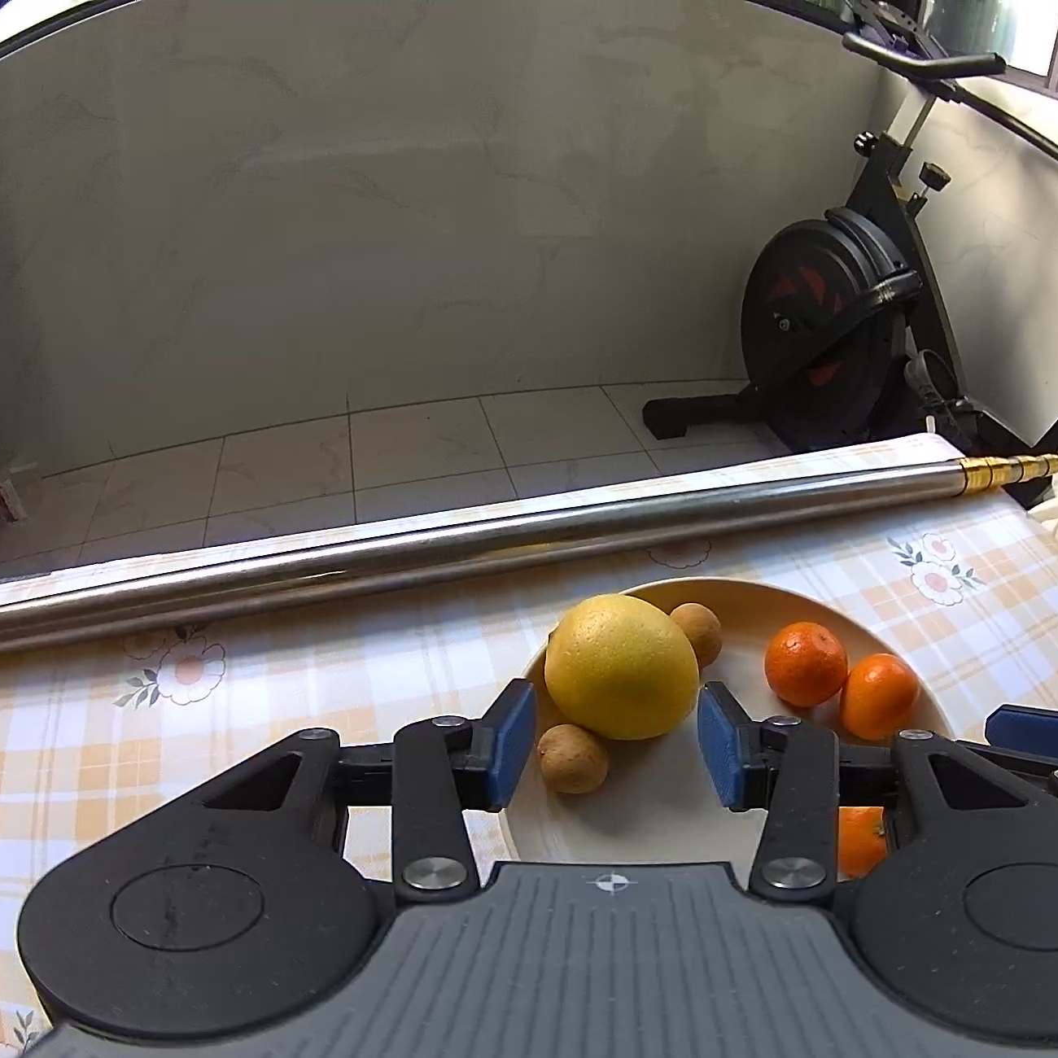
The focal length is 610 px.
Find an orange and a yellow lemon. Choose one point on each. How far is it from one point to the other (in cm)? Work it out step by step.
Orange: at (803, 655), depth ≈ 25.0 cm
Yellow lemon: at (618, 662), depth ≈ 21.2 cm
Gap in the image plane ≈ 8.0 cm
Depth gap = 25.0 − 21.2 = 3.8 cm
Distance = √(gap in the image plane² + depth gap²) = √(8.0² + 3.8²) = 8.9 cm
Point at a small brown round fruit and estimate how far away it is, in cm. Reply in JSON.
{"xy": [573, 758], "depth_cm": 20.8}
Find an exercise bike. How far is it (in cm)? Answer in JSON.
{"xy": [849, 343], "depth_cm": 102.7}
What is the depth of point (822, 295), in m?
1.060
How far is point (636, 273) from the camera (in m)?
1.248
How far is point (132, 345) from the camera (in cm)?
89.2
